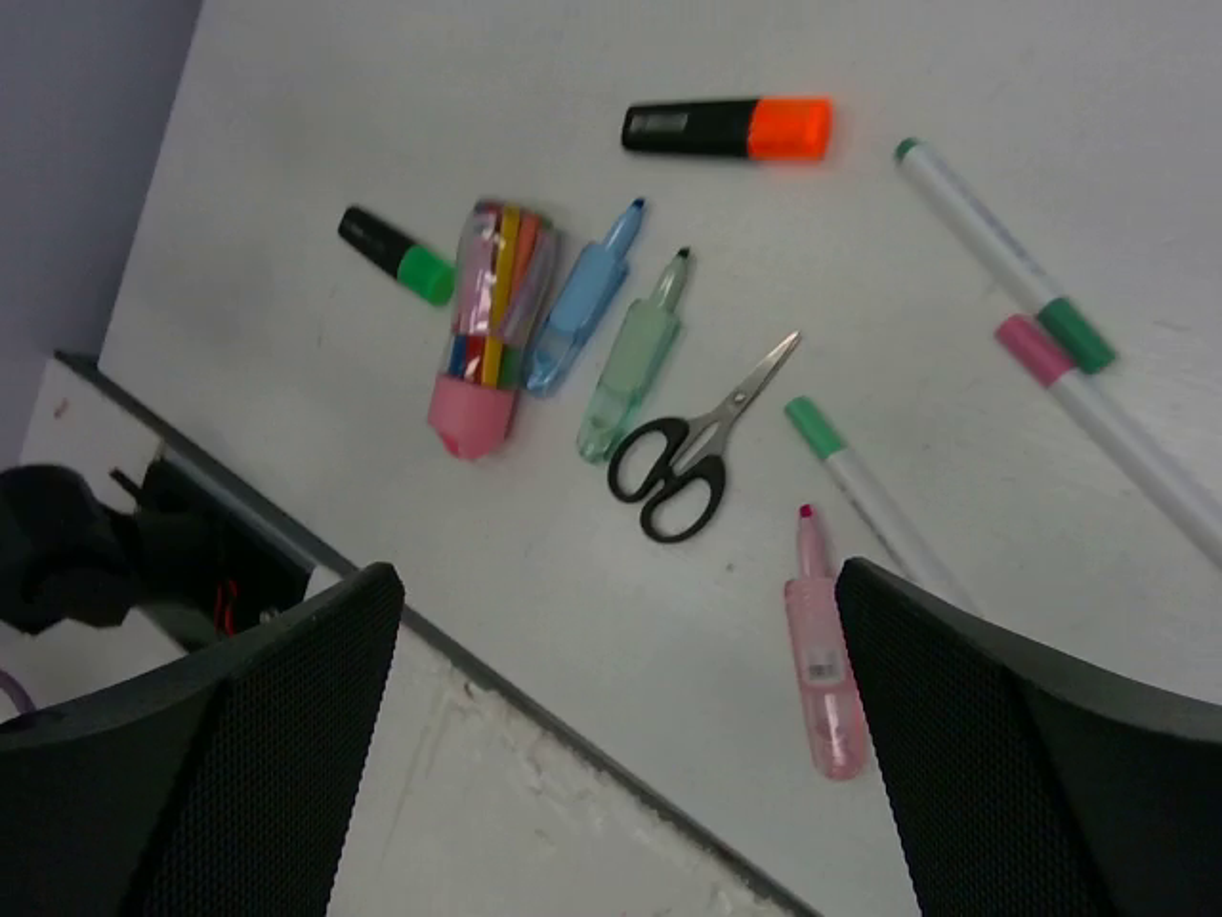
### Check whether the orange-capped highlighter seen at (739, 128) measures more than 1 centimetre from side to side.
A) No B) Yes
B

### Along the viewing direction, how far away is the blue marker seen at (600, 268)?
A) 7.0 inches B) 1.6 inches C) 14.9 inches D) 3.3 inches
C

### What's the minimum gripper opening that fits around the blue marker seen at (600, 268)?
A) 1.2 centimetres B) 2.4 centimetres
B

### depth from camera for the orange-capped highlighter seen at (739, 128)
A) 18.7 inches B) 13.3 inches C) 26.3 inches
B

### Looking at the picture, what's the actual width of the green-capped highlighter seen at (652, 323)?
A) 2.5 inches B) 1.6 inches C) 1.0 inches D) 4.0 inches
C

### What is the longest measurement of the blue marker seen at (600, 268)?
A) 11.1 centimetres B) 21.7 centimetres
A

